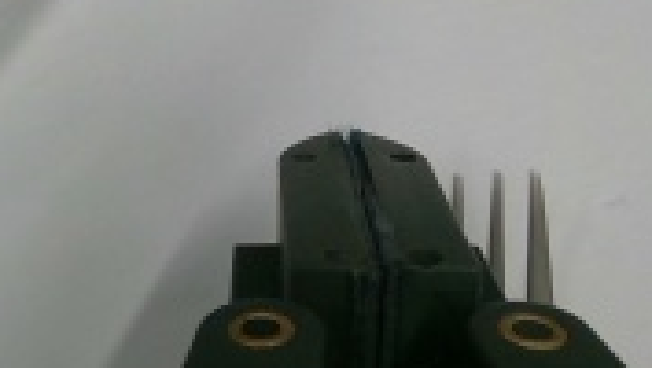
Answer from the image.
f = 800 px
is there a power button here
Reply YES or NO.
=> NO
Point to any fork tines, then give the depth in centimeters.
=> (499, 230), 13.1cm
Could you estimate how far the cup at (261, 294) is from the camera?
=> not in frame
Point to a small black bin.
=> not in the image
